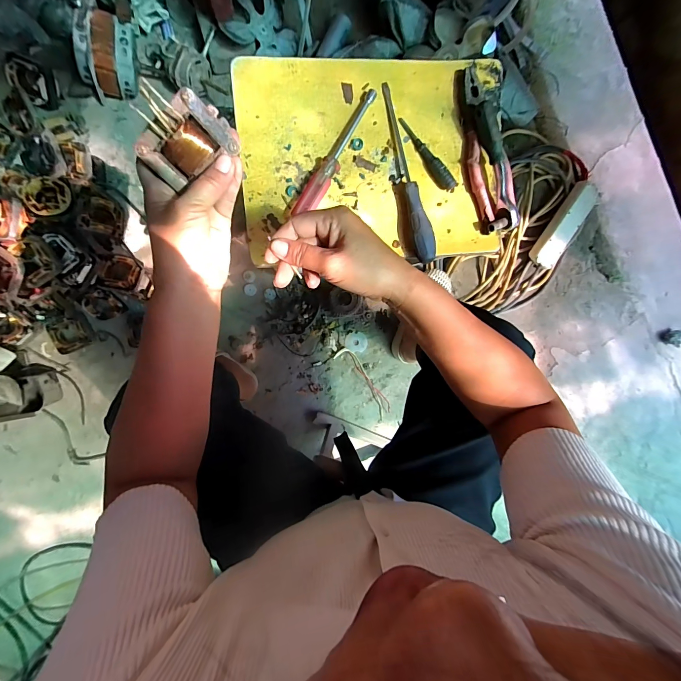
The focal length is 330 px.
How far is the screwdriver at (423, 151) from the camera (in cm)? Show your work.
Opposite edges: (399, 117), (452, 190)
True size across the line of sight ~ 11.5 cm
Size in pixels = sqrt((452 - 399)**2 + (190 - 117)**2) = 90 px
Depth = focal length * true size / size in pixels = 330 * 11.5 / 90 = 42.2 cm
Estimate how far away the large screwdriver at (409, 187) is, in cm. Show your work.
Opposite edges: (386, 82), (425, 266)
True size across the line of sight ~ 23.2 cm
Size in pixels = sqrt((425 - 386)**2 + (266 - 82)**2) = 188 px
Depth = focal length * true size / size in pixels = 330 * 23.2 / 188 = 40.7 cm
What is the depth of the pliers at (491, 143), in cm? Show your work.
Opposite edges: (475, 62), (504, 228)
True size across the line of sight ~ 21.2 cm
Size in pixels = sqrt((504 - 475)**2 + (228 - 62)**2) = 169 px
Depth = focal length * true size / size in pixels = 330 * 21.2 / 169 = 41.4 cm
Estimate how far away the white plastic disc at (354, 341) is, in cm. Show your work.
Opposite edges: (343, 342), (368, 342)
True size across the line of sight ~ 6.5 cm
Size in pixels = 368 - 343 = 25 px
Depth = focal length * true size / size in pixels = 330 * 6.5 / 25 = 85.8 cm
